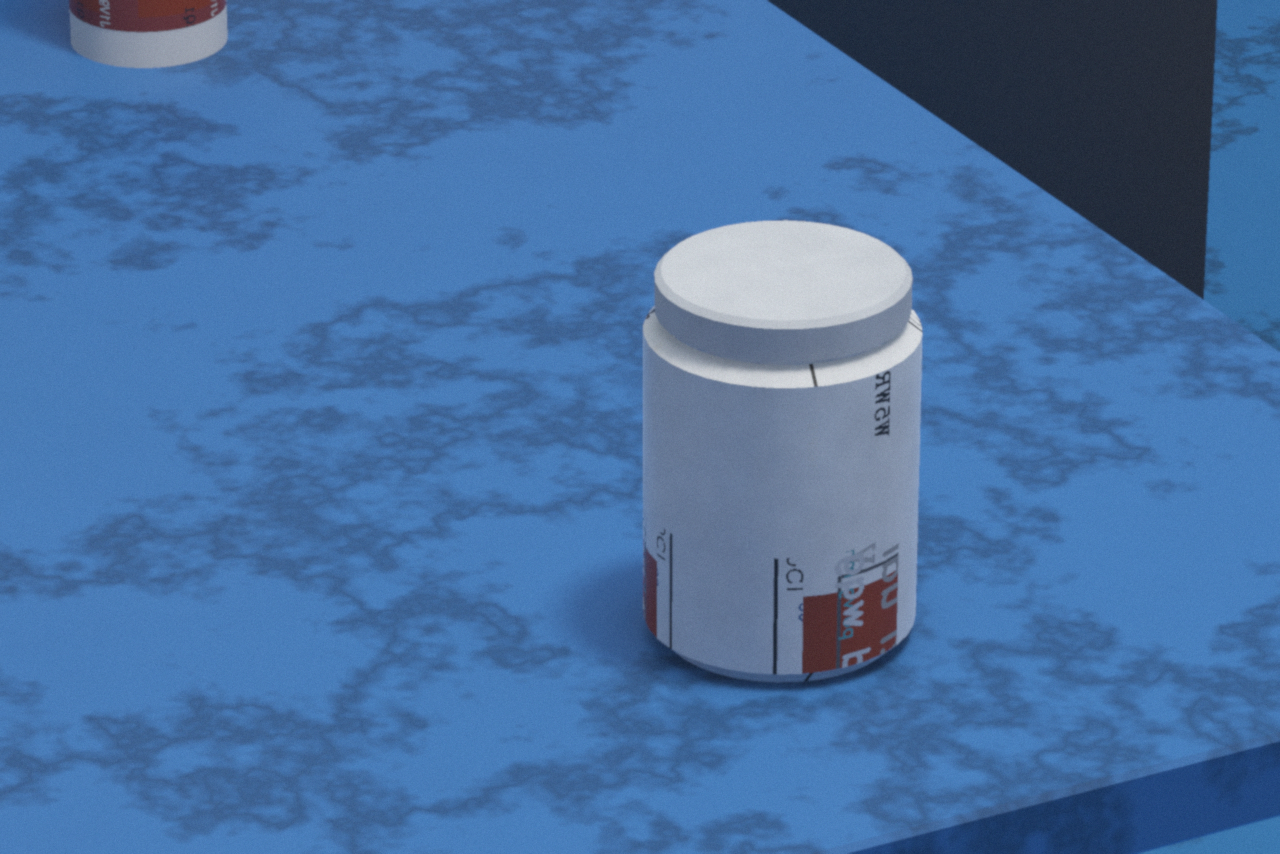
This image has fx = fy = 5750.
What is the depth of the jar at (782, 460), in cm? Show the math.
Real size ≈ 14.4 cm
Edge pixels: (782, 221), (782, 681)
Size in the image = 681 - 221 = 460 px
Distance = focal length * real size / size in the image = 5750 * 14.4 / 460 = 180.0 cm
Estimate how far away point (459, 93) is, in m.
2.225
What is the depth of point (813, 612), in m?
1.773
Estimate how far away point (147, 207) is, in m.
2.125
